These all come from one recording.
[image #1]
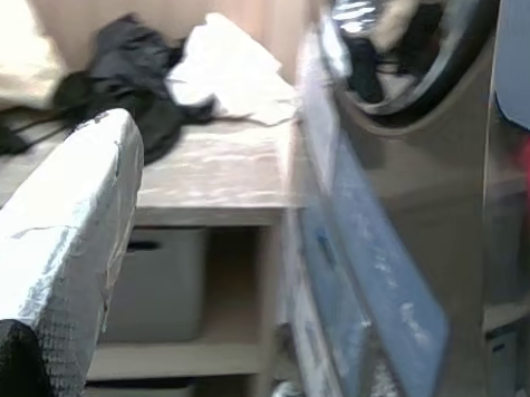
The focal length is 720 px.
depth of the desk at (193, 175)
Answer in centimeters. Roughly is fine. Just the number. 128
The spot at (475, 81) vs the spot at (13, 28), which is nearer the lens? spot at (475, 81)
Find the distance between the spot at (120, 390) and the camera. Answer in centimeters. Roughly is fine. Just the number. 155
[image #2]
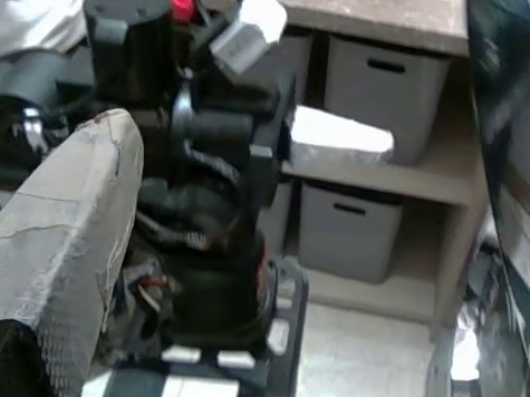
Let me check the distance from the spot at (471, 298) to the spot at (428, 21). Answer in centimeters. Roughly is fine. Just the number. 52
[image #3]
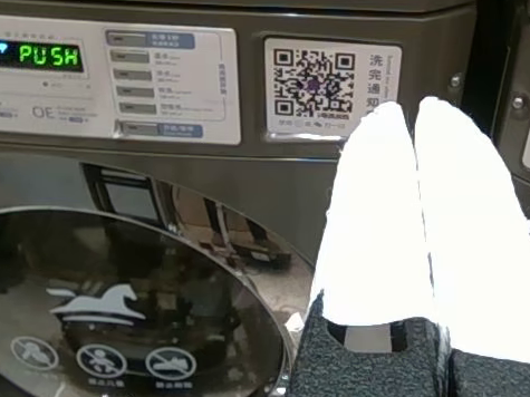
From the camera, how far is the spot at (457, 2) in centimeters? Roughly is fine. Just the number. 51
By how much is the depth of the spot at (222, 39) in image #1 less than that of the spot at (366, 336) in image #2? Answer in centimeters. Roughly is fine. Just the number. 36
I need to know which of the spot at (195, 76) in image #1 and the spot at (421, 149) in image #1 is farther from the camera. spot at (195, 76) in image #1
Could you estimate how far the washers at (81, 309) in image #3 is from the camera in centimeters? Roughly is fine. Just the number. 80
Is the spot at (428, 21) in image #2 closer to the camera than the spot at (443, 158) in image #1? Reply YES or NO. NO
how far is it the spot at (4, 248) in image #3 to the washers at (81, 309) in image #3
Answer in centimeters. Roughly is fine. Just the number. 10
